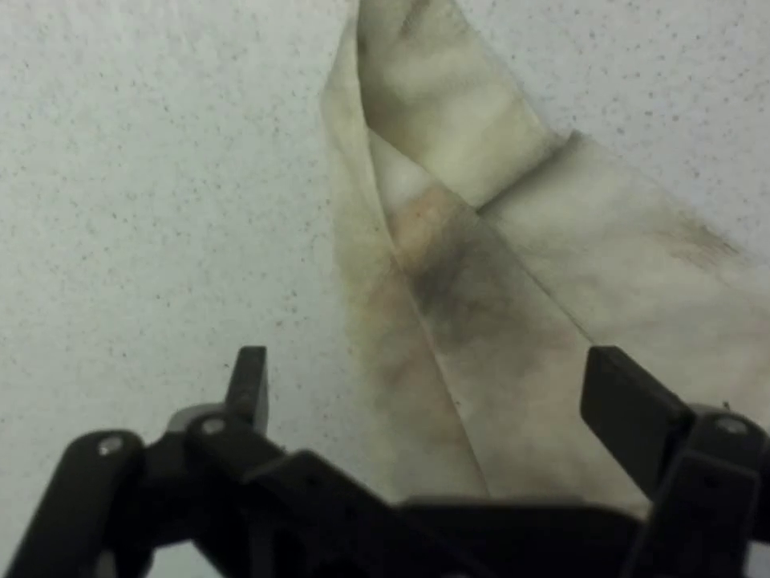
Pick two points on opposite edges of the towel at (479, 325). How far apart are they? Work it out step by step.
Real size ≈ 17.2 cm
Opposite edges: (378, 448), (619, 158)
Size in pixels = sqrt((619 - 378)^2 + (448 - 158)^2) = 377 px
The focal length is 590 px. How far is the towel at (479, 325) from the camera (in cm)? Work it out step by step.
Distance = focal length * real size / size in pixels = 590 * 17.2 / 377 = 26.9 cm
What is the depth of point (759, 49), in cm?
23.0
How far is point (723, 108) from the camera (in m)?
0.236
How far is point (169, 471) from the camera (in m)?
0.111
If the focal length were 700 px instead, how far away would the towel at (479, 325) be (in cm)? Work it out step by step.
Distance = focal length * real size / size in pixels = 700 * 17.2 / 377 = 31.9 cm
